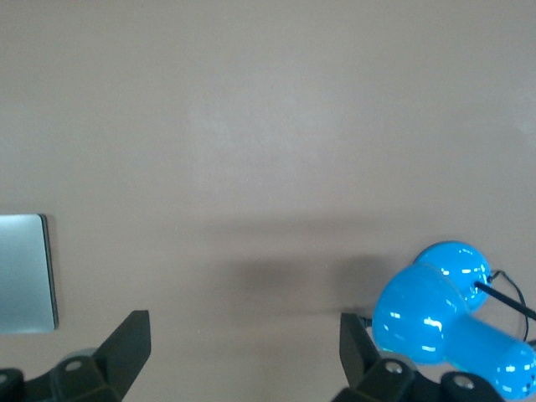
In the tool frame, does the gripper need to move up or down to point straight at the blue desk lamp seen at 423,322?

down

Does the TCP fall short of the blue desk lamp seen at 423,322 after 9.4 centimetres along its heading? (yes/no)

yes

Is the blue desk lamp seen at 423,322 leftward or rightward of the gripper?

right

